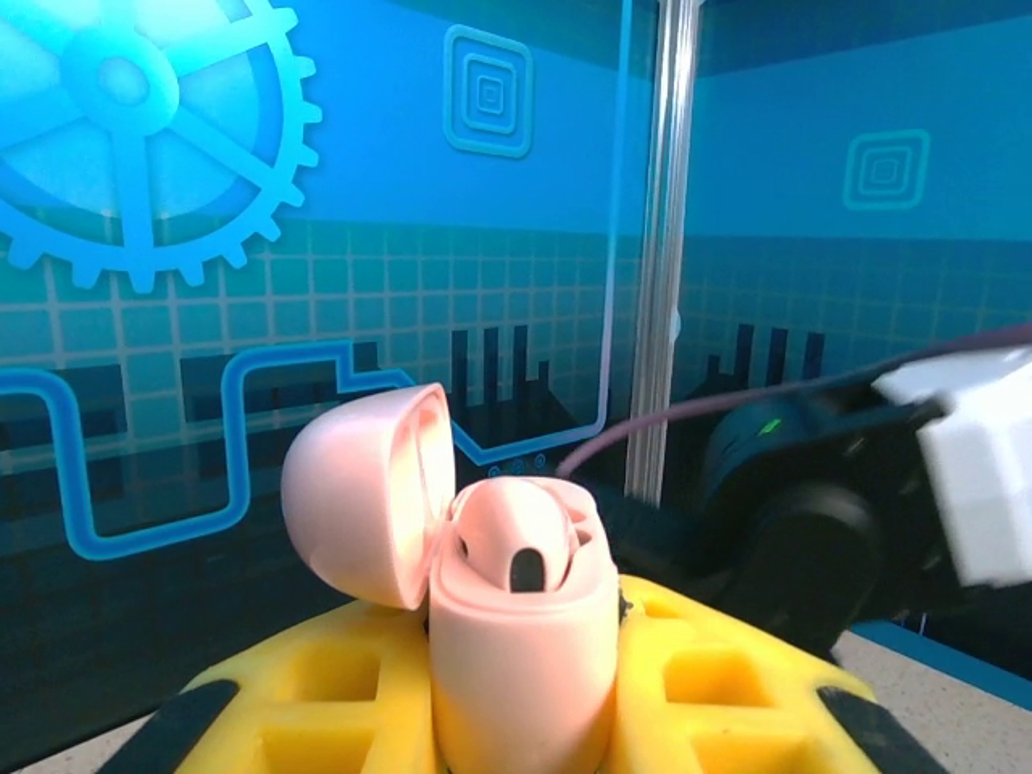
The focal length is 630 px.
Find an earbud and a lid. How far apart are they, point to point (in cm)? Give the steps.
Earbud: at (518, 536), depth: about 6.1 cm
Lid: at (371, 468), depth: about 6.1 cm
Offset across the image: about 1.6 cm
Depth offset = 6.1 - 6.1 = 0.0 cm
Straight-line distance = sqrt(offset across the image^2 + depth offset^2) = sqrt(1.6^2 + 0.0^2) = 1.6 cm
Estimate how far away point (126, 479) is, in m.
0.48
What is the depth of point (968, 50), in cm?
57.8
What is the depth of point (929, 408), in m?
0.17
